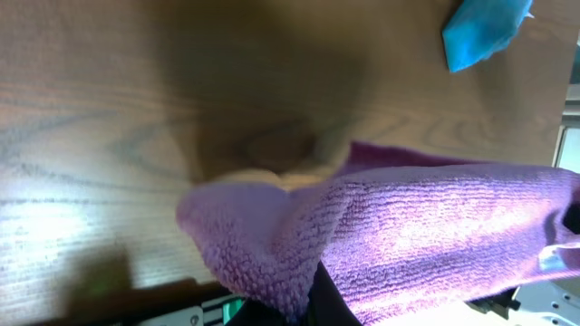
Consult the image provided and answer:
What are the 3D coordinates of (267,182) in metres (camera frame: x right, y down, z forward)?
(-0.030, 0.023, 0.362)

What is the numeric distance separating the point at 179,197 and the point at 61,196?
10.1 centimetres

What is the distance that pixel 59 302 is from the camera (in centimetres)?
27.3

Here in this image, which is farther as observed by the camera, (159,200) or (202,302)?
(202,302)

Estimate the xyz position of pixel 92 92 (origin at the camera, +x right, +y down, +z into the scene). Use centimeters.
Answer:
(-17.5, -6.3, 25.7)

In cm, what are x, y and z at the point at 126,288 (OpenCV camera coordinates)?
(-17.1, 12.9, 30.1)

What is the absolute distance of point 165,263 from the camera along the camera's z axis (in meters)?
0.32

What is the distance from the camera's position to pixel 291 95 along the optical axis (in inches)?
14.01

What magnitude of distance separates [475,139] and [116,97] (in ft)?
1.99

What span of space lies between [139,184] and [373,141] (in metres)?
0.32

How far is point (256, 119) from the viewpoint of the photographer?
0.34 m

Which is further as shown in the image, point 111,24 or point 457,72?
point 457,72

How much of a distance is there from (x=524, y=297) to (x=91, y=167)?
1.726ft

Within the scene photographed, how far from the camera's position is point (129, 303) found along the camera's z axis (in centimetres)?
30.5

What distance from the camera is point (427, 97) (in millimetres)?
481

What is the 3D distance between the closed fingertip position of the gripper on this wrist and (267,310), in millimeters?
35

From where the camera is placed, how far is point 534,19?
60.5 cm

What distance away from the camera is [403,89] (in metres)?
0.45

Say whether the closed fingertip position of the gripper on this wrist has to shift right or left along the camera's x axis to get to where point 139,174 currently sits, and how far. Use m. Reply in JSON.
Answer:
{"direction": "left", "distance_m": 0.149}

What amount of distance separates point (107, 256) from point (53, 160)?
0.10m

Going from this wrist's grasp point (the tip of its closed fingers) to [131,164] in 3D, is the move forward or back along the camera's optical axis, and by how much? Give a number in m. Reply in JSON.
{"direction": "forward", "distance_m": 0.187}

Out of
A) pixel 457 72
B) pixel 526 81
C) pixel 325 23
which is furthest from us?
pixel 526 81

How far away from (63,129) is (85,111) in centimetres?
2.3

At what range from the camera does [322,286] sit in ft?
0.23

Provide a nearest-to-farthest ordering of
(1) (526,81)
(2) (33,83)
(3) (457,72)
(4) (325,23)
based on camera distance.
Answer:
(2) (33,83)
(4) (325,23)
(3) (457,72)
(1) (526,81)

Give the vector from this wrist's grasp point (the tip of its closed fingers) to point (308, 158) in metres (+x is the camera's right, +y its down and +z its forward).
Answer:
(0.023, -0.041, 0.290)

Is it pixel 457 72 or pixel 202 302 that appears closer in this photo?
pixel 202 302
